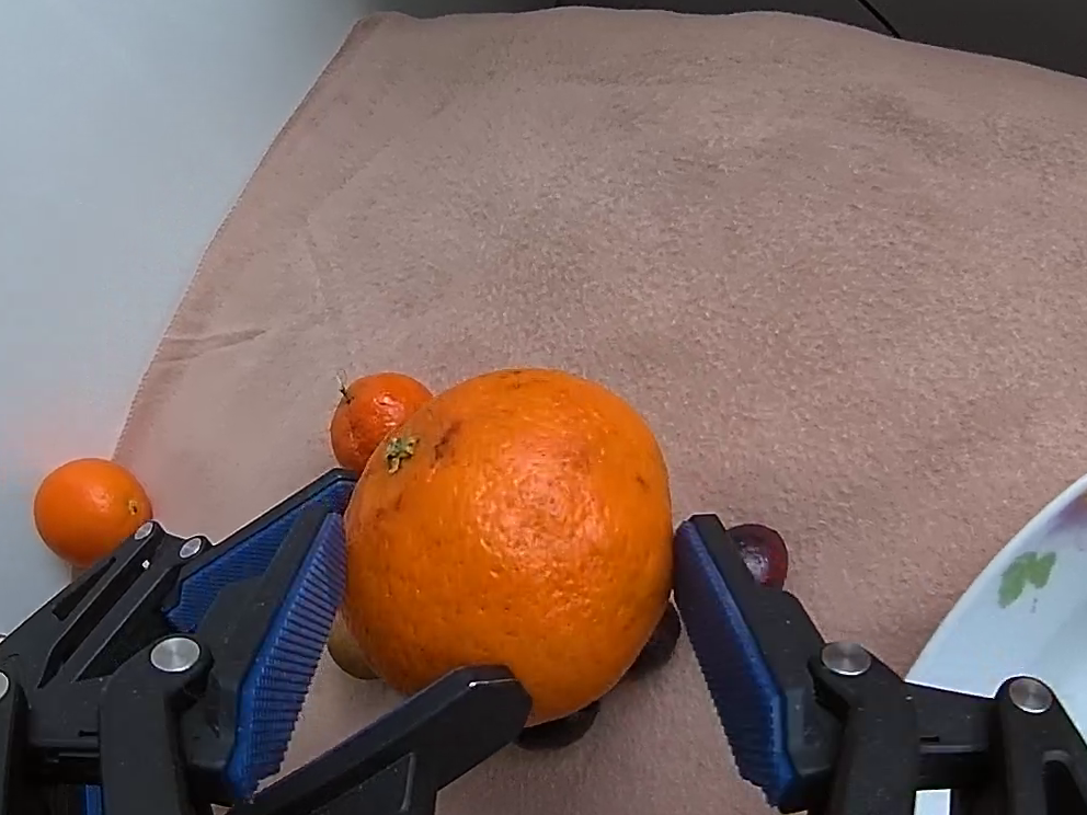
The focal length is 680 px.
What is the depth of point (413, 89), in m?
0.336
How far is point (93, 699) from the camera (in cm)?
6.8
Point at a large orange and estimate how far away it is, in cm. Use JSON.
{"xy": [512, 523], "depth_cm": 10.6}
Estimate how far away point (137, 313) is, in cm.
36.4
